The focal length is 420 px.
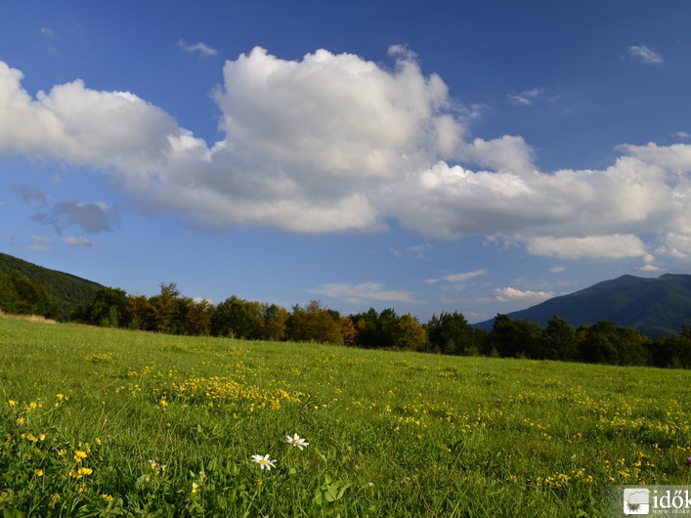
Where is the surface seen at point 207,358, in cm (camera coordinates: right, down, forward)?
(-537, 390, 1653)

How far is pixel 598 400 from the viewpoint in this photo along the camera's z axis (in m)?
12.5

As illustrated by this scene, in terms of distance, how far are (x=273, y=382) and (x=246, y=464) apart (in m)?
7.98

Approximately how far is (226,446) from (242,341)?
918 inches

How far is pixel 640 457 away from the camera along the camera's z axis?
621cm

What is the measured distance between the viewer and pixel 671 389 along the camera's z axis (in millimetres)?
16173

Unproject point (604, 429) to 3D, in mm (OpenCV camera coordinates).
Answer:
(5065, 3347, 8120)

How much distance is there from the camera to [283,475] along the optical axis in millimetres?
3651

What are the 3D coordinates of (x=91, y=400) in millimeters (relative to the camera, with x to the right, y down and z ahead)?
(-4324, 2418, 7257)

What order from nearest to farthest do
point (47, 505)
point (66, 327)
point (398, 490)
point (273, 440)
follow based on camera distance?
point (47, 505)
point (398, 490)
point (273, 440)
point (66, 327)

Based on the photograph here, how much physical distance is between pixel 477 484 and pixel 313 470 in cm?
177

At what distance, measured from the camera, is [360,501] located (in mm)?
3571

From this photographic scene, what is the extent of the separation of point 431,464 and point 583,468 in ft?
7.01

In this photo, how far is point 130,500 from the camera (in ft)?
9.30

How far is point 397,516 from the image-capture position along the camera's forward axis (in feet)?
11.6

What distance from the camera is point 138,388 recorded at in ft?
27.2

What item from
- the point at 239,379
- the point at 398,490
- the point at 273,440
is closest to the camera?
the point at 398,490

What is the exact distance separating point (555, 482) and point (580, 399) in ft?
28.6

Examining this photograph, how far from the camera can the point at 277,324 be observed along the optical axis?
7938cm

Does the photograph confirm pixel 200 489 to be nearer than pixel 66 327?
Yes

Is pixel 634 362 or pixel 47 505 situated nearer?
pixel 47 505

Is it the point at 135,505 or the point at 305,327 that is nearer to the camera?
the point at 135,505

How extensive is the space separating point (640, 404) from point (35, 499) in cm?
1440
